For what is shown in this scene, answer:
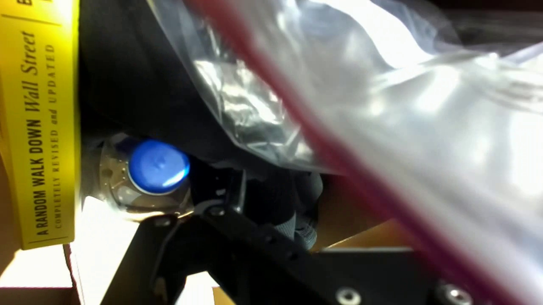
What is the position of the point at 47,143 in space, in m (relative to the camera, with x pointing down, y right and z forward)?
(-0.005, -0.119, 0.164)

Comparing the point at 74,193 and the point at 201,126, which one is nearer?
the point at 201,126

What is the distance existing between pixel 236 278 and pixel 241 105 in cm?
8.9

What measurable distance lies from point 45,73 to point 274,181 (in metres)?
0.128

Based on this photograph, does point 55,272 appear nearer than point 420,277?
No

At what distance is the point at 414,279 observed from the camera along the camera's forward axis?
8.5 cm

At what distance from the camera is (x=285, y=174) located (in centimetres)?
19.3

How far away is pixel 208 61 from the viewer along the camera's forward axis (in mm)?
155

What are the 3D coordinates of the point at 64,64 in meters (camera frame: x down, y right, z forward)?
(-0.042, -0.098, 0.147)

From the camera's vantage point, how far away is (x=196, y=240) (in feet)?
0.367

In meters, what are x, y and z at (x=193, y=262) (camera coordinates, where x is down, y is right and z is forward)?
(0.040, -0.030, 0.115)

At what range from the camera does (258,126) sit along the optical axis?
16.6cm

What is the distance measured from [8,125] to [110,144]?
4.7 cm

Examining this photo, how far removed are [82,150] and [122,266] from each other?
12.6cm

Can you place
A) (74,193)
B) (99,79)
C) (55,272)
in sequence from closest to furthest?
(99,79) → (74,193) → (55,272)

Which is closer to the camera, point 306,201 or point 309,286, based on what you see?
point 309,286

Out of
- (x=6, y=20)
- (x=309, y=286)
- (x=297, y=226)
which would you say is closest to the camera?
(x=309, y=286)

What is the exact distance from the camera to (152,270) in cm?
8.5

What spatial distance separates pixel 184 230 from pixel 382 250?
6.7 cm

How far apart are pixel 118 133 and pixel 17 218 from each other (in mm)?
78

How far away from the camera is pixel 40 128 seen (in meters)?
0.158

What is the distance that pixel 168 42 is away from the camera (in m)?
0.152

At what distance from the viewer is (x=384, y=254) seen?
0.313ft
